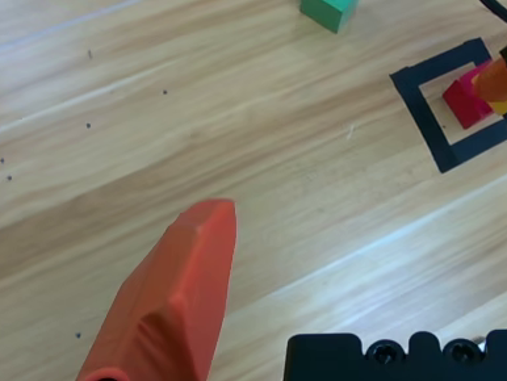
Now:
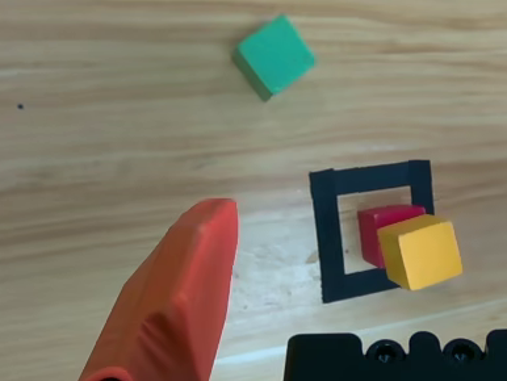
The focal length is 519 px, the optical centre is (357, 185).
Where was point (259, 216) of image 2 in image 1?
[365, 118]
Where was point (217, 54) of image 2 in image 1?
[289, 11]
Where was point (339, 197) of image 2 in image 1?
[421, 87]
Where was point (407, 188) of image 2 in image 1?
[472, 63]
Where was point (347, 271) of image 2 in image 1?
[451, 142]
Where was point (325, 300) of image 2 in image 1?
[441, 170]
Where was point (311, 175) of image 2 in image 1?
[392, 76]
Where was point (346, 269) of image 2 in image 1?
[449, 141]
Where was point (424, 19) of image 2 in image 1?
out of view
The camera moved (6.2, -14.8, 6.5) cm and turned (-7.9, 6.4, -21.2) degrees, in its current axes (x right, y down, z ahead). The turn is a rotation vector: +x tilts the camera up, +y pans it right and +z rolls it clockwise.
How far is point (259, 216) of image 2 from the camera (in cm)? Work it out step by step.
In image 1: (365, 118)
Lens distortion: small
With the camera's turn undone = (365, 118) rotated by (7.9, -6.4, 21.2) degrees = (345, 42)
Disparity in y = 42 - 216 = -174 px
Pixels from centre = 42 - 185 = -143 px
Depth = (focal length * move down - pixels from centre * move ahead) / disparity = (519 * (-14.8) - (-143) * 6.5) / (-174) = (-7681.2 - (-929.5)) / (-174) = -6751.7 / (-174) = 38.8 cm
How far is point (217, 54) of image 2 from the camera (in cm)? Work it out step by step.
In image 1: (289, 11)
Lens distortion: small
With the camera's turn undone = (289, 11) rotated by (7.9, -6.4, 21.2) degrees = (311, -100)
Disparity in y = -100 - 54 = -154 px
Pixels from centre = -100 - 185 = -285 px
Depth = (focal length * move down - pixels from centre * move ahead) / disparity = (519 * (-14.8) - (-285) * 6.5) / (-154) = (-7681.2 - (-1852.5)) / (-154) = -5828.7 / (-154) = 37.8 cm
